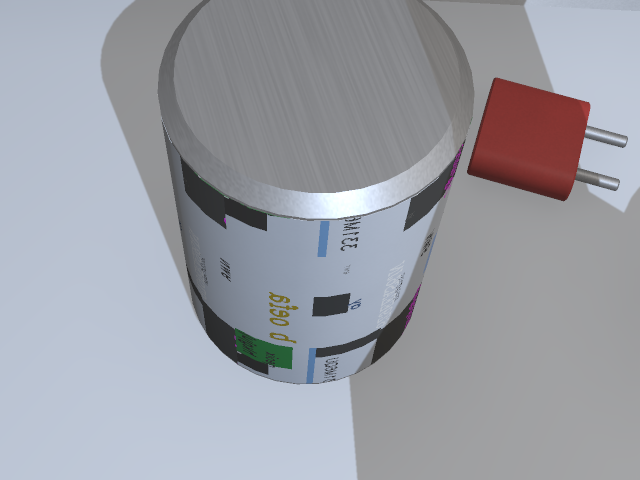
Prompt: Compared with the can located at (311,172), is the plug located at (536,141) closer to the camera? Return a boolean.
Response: false

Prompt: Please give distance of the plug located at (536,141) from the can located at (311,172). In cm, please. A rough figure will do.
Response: 15 centimeters

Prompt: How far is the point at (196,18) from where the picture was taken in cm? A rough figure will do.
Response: 23 centimeters

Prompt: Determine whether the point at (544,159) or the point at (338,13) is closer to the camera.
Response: the point at (338,13)

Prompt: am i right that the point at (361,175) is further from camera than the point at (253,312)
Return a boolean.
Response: false

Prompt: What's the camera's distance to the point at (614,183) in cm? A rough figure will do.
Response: 33 centimeters

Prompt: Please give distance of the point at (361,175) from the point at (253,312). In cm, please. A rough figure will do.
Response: 6 centimeters

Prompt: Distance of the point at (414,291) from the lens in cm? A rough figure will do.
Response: 28 centimeters

